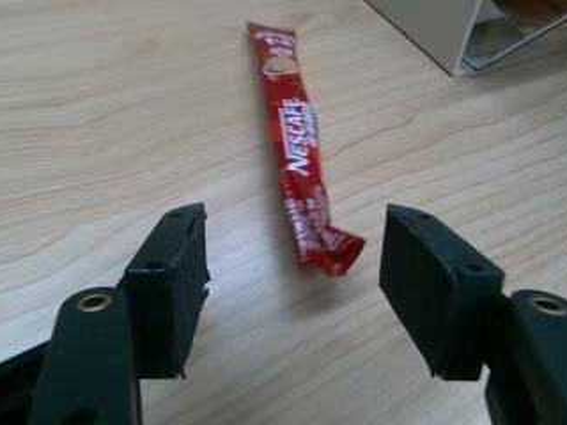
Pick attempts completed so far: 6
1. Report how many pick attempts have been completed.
6 pick attempts have been completed so far.
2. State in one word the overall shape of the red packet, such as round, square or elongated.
Elongated
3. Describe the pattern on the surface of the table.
The table has a light wood-grain pattern of fine streaks and curved lines.
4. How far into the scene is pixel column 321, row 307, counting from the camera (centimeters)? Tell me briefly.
12.5 centimeters.
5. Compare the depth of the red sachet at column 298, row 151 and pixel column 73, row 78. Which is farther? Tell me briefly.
Pixel column 73, row 78, by depth.
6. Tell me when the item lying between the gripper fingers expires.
I can't tell its expiry date from this photo.
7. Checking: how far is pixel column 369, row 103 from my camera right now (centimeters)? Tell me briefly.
Roughly 18.9 centimeters.
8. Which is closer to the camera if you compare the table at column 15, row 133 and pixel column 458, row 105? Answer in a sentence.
It looks like the table at column 15, row 133 is nearer.
